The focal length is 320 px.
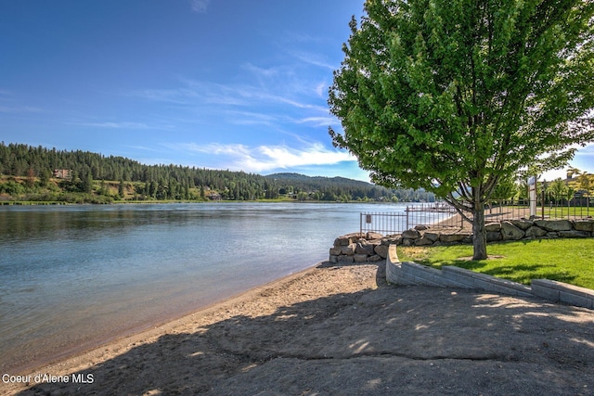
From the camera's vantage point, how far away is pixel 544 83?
26.6ft

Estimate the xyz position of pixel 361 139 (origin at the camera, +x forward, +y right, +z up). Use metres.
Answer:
(9.23, 1.84, 1.67)

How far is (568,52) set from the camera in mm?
8445

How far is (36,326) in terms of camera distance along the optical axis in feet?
30.5

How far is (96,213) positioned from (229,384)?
8127cm

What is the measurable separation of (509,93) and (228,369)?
931cm

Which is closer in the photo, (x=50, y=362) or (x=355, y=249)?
(x=50, y=362)

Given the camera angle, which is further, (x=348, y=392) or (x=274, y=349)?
(x=274, y=349)

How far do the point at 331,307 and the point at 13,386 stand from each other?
22.9 feet

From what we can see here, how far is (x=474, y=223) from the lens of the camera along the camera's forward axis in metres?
10.1

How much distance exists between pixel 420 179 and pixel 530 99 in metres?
3.46

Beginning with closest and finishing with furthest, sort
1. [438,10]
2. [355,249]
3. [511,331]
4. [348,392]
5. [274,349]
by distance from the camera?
1. [348,392]
2. [511,331]
3. [274,349]
4. [438,10]
5. [355,249]

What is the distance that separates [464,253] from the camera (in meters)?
11.6

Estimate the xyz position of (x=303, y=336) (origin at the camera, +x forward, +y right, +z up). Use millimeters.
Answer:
(6781, 127, -2906)

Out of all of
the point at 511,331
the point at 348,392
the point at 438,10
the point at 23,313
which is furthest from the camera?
the point at 23,313

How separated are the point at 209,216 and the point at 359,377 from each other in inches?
2621

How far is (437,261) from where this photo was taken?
1055cm

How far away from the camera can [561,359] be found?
3.84 meters

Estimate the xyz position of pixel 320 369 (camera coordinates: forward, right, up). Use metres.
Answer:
(4.58, 0.34, -2.44)

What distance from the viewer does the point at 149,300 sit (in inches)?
465

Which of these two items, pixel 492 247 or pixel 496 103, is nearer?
pixel 496 103

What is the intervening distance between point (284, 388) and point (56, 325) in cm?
869

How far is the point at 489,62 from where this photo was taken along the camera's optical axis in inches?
335
